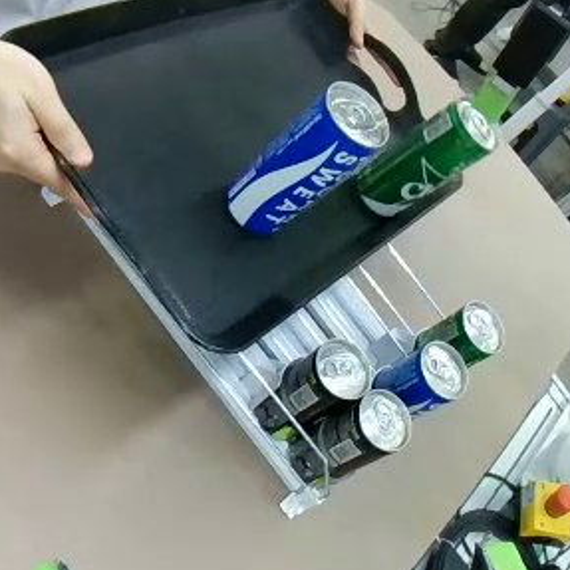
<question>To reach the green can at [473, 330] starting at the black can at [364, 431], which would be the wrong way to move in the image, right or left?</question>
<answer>left</answer>
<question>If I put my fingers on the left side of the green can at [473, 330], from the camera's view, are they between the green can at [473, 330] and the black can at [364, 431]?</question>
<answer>yes</answer>
